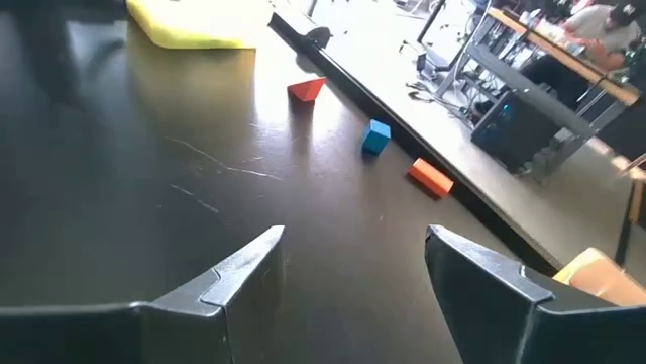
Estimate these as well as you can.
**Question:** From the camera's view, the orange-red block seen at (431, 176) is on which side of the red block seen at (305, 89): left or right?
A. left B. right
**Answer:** B

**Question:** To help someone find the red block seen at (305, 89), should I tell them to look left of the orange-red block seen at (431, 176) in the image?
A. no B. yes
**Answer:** B

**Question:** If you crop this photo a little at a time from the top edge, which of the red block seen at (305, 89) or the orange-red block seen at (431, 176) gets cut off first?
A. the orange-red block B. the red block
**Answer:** B

